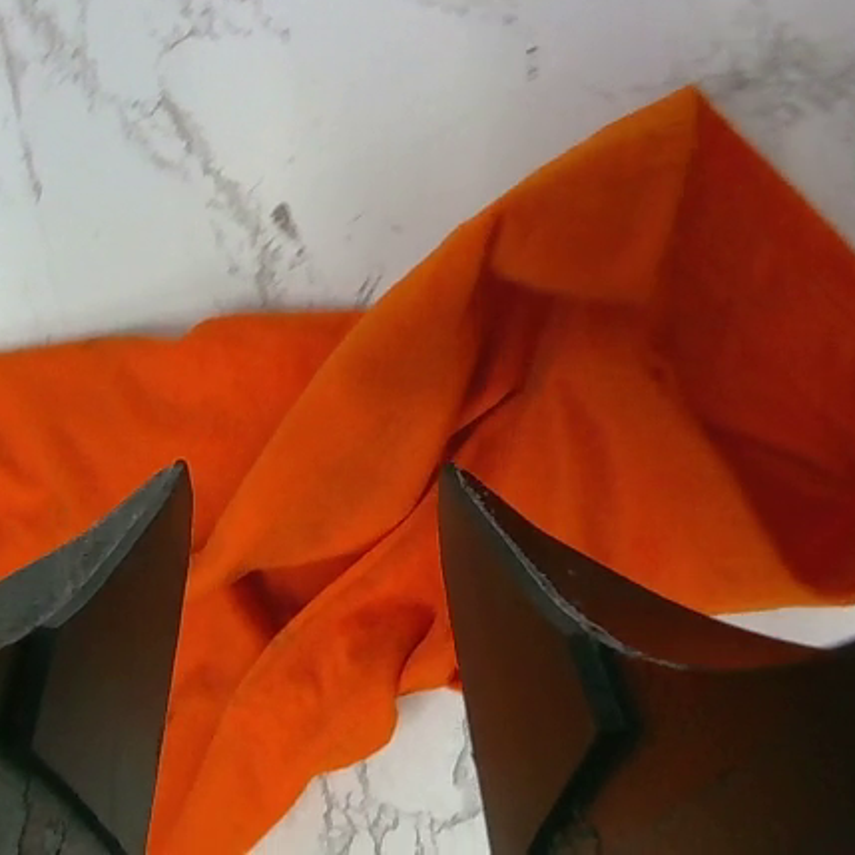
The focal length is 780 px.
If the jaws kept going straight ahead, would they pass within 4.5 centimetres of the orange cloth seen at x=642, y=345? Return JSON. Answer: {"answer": false}
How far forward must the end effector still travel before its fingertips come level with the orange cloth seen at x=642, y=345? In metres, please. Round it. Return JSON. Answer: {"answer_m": 0.06}
